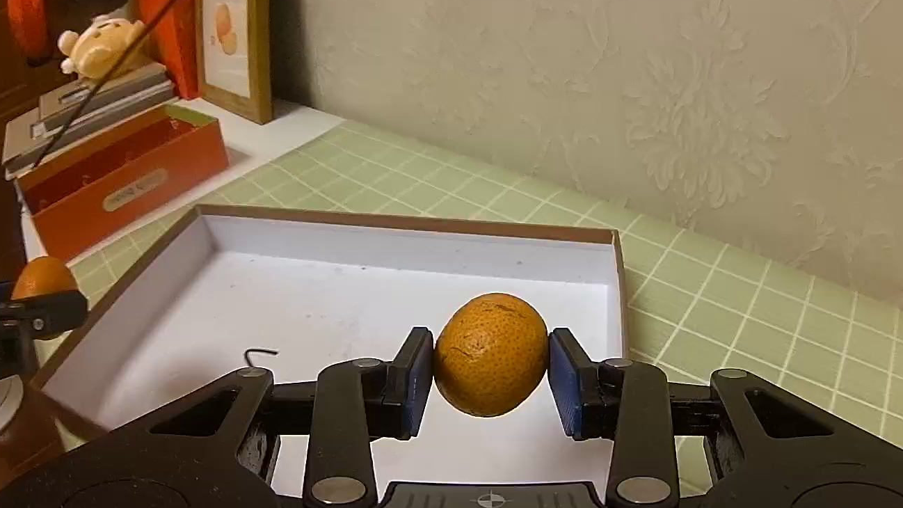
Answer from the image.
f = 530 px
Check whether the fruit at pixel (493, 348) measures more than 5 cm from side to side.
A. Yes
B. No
B
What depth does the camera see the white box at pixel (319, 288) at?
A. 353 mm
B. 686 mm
A
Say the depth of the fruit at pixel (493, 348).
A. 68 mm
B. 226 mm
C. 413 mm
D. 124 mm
D
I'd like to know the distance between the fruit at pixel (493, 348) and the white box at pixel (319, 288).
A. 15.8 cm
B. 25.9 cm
B
